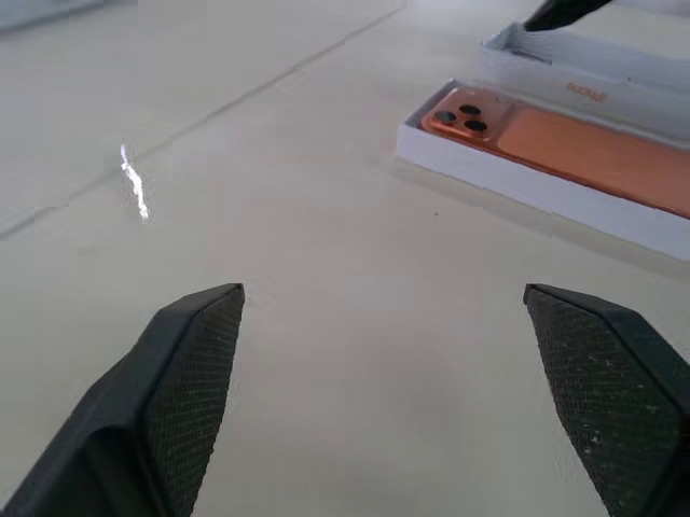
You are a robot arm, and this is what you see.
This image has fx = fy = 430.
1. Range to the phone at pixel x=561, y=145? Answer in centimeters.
Approximately 24.3cm.
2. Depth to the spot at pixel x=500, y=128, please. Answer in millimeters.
250mm or so.
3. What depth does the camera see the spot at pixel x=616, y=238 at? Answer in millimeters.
About 219mm from the camera.
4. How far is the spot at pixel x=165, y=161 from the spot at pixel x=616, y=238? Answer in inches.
It's about 9.7in.
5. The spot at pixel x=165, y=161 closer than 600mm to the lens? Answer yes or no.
Yes.
